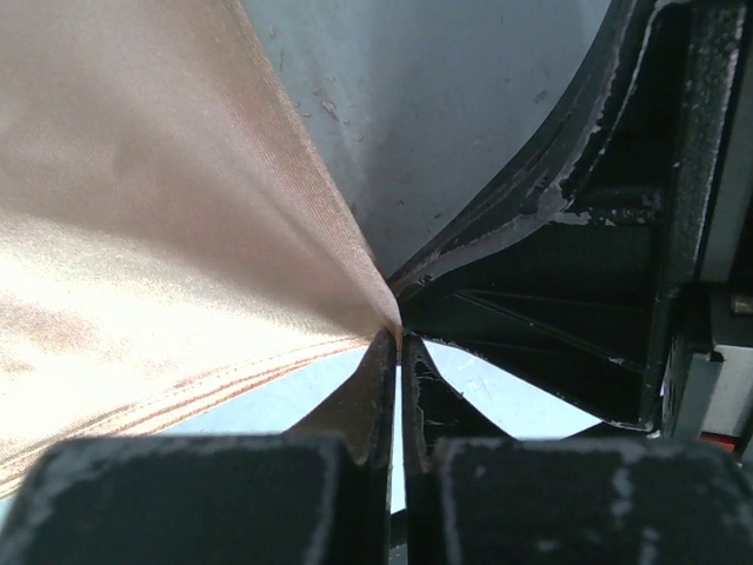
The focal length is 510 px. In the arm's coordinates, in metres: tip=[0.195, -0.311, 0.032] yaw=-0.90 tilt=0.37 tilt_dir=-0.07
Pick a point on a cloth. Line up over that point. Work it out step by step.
Cloth: pixel (142, 271)
Going straight down, the gripper lands at: (385, 301)
Error right in the picture ≈ -0.068 m
Error up in the picture ≈ 0.024 m
Picture right, in the arm's axes = (cos(yaw), sin(yaw)) = (cos(-0.90), sin(-0.90)) = (0.622, -0.783)
Picture up, in the arm's axes = (-sin(yaw), cos(yaw)) = (0.783, 0.622)
Move = error right × picture right + error up × picture up = -0.068 × (0.622, -0.783) + 0.024 × (0.783, 0.622) = (-0.024, 0.068) m
Target = tip + move = (0.195, -0.311) + (-0.024, 0.068) = (0.171, -0.243) m
Length of the move = √((-0.024)² + 0.068²) = 0.072 m
Lined up before moving (within 0.02 m)? 0.072 ≥ 0.02, so no
